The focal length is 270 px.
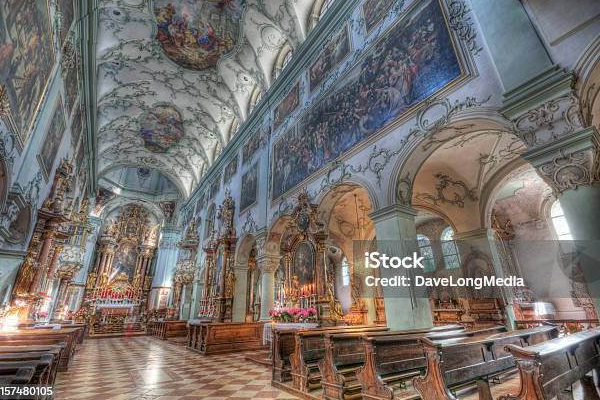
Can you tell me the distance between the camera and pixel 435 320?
38.5 ft

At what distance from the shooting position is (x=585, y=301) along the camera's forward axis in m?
10.8

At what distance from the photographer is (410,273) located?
5.45 meters

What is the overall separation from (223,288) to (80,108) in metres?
10.2

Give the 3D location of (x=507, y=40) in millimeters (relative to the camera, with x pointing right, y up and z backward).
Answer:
(3444, 2649, -4580)

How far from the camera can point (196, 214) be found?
20.7m

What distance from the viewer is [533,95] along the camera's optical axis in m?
4.05

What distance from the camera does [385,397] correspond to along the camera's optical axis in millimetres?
3077

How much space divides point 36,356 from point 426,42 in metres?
7.84

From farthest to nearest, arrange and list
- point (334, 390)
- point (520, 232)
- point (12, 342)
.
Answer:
point (520, 232)
point (12, 342)
point (334, 390)

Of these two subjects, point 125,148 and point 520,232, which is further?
point 125,148

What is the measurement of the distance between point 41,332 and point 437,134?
8.89m

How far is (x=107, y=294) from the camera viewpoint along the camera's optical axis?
75.1 ft

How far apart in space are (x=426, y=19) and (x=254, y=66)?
9.57 m

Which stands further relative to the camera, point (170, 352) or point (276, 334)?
point (170, 352)

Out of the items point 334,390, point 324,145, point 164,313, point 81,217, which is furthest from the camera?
point 164,313

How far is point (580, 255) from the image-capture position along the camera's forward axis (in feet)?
11.2

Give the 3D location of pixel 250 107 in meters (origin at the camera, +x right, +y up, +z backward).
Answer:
(-2.79, 5.19, -15.35)

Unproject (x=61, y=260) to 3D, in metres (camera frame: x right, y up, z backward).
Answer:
(-16.96, -4.30, -19.29)

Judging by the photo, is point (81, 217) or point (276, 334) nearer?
point (276, 334)

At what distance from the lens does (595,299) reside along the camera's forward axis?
10.9ft

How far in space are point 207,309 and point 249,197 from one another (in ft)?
18.8

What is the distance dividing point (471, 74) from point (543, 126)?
167 cm
